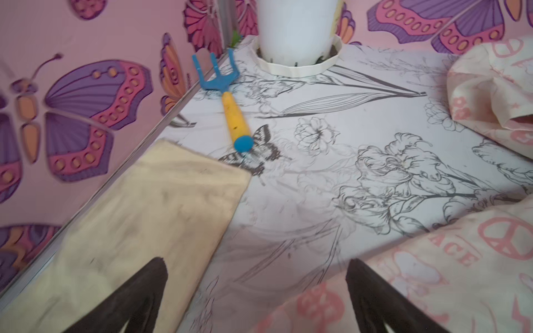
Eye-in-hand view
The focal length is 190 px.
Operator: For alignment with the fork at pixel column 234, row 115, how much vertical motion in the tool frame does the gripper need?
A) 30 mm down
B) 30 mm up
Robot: B
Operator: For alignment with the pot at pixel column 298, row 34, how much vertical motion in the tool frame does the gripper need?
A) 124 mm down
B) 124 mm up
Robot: B
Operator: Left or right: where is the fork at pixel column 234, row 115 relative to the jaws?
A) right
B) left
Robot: B
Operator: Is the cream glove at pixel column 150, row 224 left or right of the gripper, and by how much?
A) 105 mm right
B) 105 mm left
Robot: B
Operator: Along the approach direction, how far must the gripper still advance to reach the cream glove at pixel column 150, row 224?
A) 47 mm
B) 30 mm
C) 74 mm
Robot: C
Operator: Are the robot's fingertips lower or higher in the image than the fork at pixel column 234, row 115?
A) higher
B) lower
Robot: B
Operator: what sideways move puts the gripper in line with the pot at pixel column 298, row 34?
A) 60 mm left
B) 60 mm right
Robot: B
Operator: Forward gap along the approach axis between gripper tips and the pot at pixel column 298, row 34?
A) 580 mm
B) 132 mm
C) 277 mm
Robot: C
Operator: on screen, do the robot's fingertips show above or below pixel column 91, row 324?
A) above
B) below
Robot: A
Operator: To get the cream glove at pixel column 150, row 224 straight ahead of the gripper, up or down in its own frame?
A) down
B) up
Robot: A
